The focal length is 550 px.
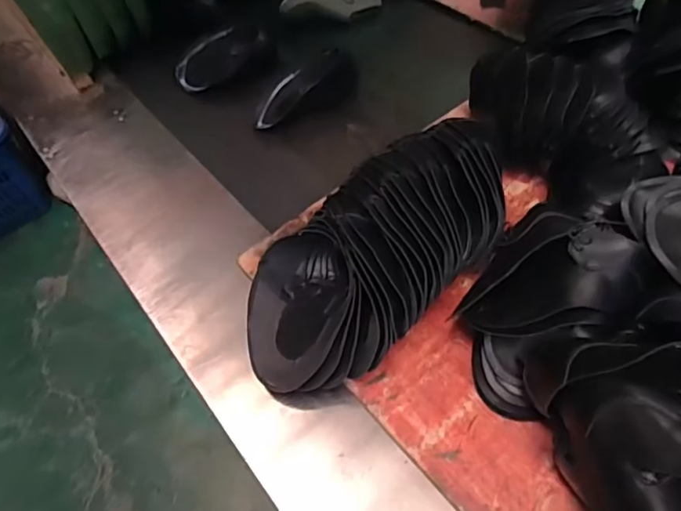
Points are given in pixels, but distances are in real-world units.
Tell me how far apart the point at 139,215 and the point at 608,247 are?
805 millimetres

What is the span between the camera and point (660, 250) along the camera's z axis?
2.131ft

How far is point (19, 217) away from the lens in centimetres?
191.2

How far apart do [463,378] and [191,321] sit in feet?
1.398

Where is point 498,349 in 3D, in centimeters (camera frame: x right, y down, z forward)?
(21.0, 12.5, 71.9)

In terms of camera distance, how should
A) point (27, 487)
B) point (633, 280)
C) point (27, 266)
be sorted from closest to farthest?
point (633, 280)
point (27, 487)
point (27, 266)

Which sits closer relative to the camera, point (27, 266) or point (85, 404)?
point (85, 404)

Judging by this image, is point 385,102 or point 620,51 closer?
point 620,51

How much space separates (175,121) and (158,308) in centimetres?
49.0

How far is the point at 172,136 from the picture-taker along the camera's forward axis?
1.173 meters

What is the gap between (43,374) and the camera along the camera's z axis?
165.4cm

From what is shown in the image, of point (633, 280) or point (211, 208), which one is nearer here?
point (633, 280)

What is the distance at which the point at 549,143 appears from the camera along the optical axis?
82.5cm

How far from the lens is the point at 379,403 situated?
0.733 metres

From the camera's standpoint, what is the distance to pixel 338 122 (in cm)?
114.3

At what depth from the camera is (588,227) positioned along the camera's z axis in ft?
2.267

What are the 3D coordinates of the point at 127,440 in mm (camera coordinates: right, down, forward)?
(-565, 494, 1501)

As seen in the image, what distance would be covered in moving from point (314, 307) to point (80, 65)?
2.837 ft

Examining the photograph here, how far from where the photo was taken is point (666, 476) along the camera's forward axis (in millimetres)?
473

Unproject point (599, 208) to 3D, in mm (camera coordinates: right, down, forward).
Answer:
(367, -67, 755)

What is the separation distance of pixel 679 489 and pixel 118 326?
1512 millimetres

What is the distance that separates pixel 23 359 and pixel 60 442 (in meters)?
0.314

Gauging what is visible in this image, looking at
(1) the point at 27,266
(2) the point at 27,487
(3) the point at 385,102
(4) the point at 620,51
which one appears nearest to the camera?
(4) the point at 620,51
